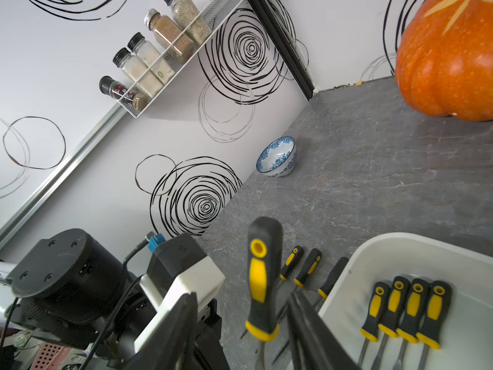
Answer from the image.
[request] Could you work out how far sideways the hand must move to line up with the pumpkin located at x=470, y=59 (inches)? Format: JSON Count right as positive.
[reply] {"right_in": 10.4}
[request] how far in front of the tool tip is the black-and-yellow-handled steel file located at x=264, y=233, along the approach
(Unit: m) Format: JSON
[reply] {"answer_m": 0.011}
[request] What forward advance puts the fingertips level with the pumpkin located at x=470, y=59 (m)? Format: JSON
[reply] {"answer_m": 0.213}
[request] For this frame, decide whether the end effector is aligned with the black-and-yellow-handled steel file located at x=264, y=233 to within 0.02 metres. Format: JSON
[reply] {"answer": false}
